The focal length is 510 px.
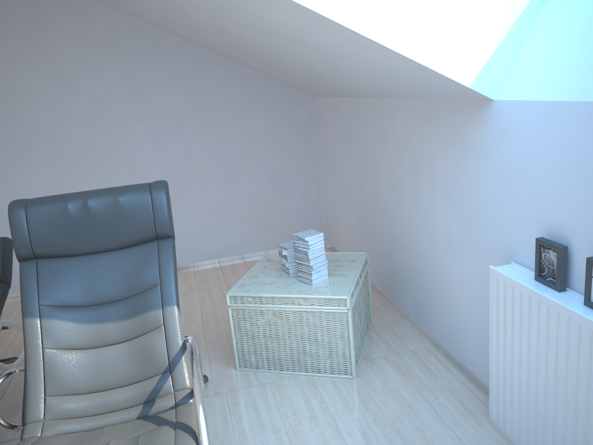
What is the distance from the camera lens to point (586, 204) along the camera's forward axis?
6.03 feet

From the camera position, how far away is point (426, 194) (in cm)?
302

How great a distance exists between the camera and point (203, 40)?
162 inches

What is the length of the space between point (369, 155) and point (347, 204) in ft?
2.51

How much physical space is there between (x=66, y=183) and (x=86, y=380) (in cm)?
285

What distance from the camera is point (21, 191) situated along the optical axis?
455 cm

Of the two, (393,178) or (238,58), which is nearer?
(393,178)

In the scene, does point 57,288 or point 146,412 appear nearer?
point 146,412

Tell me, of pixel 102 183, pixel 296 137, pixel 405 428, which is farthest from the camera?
pixel 296 137

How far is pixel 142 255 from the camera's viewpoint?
250cm

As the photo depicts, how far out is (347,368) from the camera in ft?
9.62

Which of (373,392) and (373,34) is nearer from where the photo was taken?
(373,34)

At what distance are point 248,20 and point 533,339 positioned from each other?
6.62 ft

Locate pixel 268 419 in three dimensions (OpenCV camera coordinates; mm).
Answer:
(-142, 1018, 2660)

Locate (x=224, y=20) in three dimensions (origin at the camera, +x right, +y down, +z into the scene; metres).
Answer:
(-0.41, -1.14, 2.91)

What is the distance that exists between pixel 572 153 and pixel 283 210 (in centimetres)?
351

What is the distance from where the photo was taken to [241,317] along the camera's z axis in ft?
9.96

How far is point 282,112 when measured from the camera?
495 cm

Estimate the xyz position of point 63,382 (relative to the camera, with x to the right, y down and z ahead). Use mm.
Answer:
(-1001, 687, 2212)

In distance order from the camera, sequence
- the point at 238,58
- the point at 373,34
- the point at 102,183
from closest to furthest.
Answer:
the point at 373,34
the point at 238,58
the point at 102,183

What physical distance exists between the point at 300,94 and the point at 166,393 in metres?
3.41

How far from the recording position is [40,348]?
88.0 inches

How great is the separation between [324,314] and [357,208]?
1.56 meters
